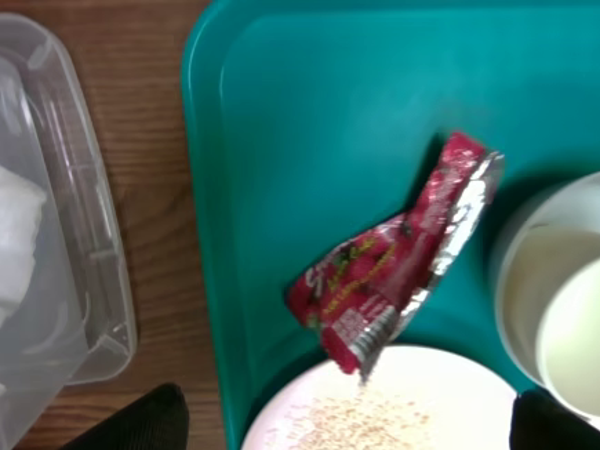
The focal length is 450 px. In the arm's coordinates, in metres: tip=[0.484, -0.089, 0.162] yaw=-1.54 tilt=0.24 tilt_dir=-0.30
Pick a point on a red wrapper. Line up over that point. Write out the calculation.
Red wrapper: pixel (355, 297)
Spot straight below the gripper: (328, 243)
Offset right in the picture ≈ 0.013 m
Offset up in the picture ≈ -0.024 m
Picture right, in the arm's axes = (cos(yaw), sin(yaw)) = (cos(-1.54), sin(-1.54)) = (0.031, -1.000)
Picture up, in the arm's axes = (-sin(yaw), cos(yaw)) = (1.000, 0.031)
Move = offset right · picture right + offset up · picture up = 0.013 · (0.031, -1.000) + (-0.024) · (1.000, 0.031) = (-0.024, -0.014) m
Target = tip + move = (0.484, -0.089) + (-0.024, -0.014) = (0.460, -0.103) m
Distance to move = √((-0.024)² + (-0.014)²) = 0.028 m
Lined up before the move (within 0.02 m)? 0.028 ≥ 0.02, so no
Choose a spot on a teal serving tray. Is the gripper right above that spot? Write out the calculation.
Teal serving tray: pixel (593, 84)
Spot straight below the gripper: (328, 243)
Offset right in the picture ≈ 0.142 m
Offset up in the picture ≈ 0.087 m
Picture right, in the arm's axes = (cos(yaw), sin(yaw)) = (cos(-1.54), sin(-1.54)) = (0.031, -1.000)
Picture up, in the arm's axes = (-sin(yaw), cos(yaw)) = (1.000, 0.031)
Move = offset right · picture right + offset up · picture up = 0.142 · (0.031, -1.000) + 0.087 · (1.000, 0.031) = (0.091, -0.139) m
Target = tip + move = (0.484, -0.089) + (0.091, -0.139) = (0.575, -0.228) m
Distance to move = √(0.091² + (-0.139)²) = 0.166 m
Lined up (within 0.02 m)? 0.166 ≥ 0.02, so no
